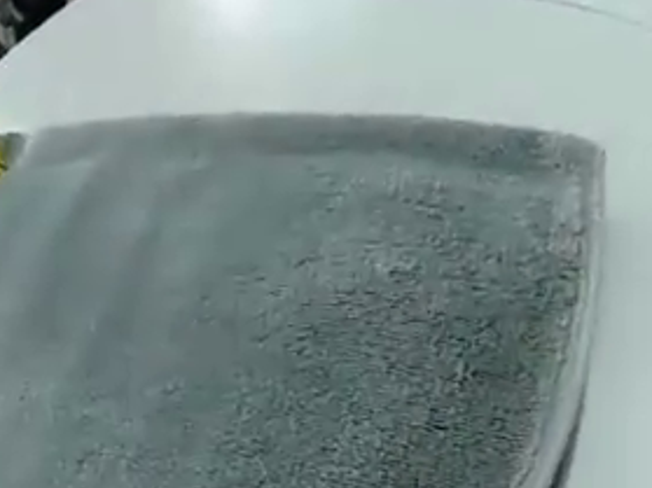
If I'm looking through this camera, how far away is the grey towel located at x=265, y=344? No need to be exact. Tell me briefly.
About 137 millimetres from the camera.
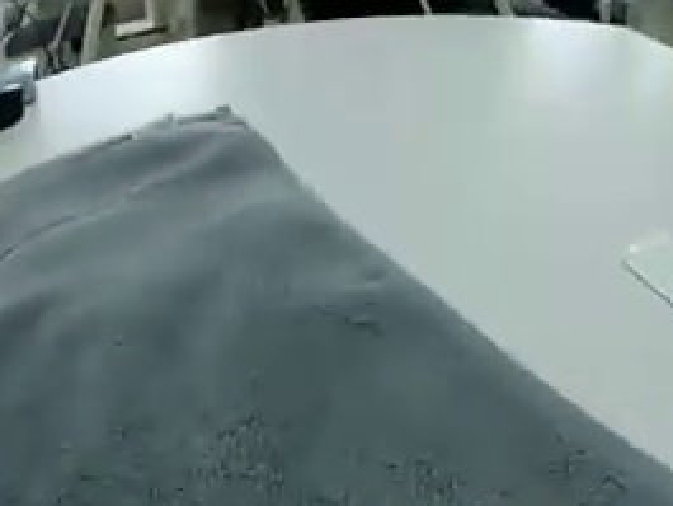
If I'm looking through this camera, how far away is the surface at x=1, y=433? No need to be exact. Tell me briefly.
About 150 millimetres from the camera.
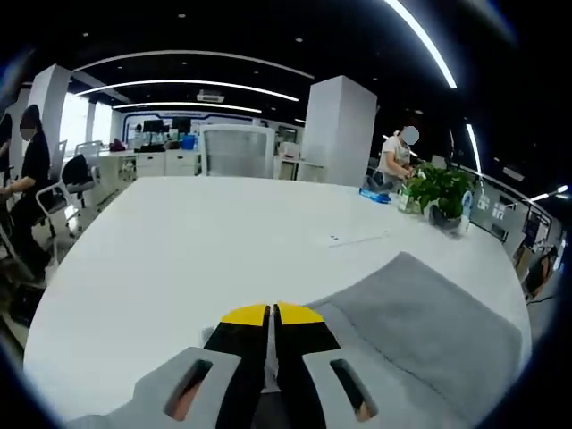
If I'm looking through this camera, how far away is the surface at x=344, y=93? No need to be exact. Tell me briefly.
About 2812 millimetres from the camera.
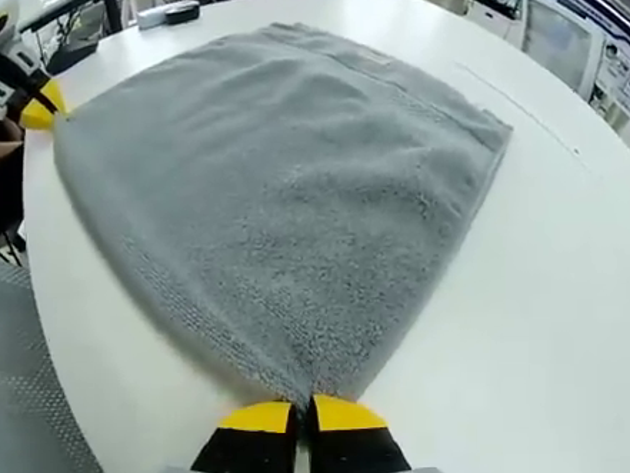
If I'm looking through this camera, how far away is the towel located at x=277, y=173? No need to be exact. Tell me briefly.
About 183 millimetres from the camera.
